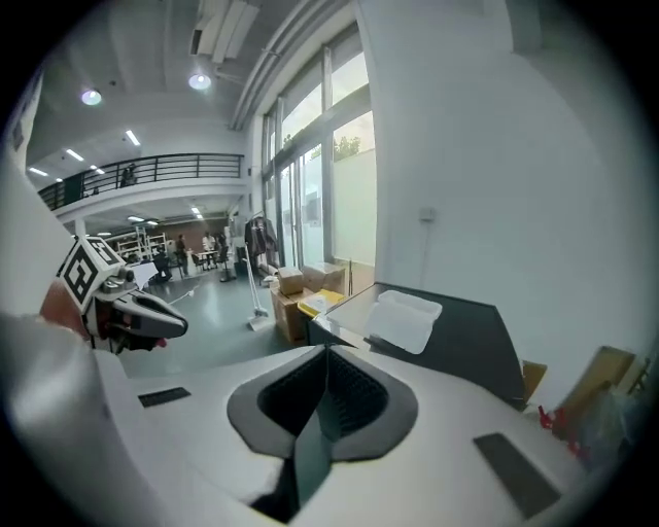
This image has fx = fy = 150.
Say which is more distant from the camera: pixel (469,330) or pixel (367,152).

Pixel (367,152).

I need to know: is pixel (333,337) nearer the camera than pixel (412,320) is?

No.

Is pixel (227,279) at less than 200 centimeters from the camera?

No.

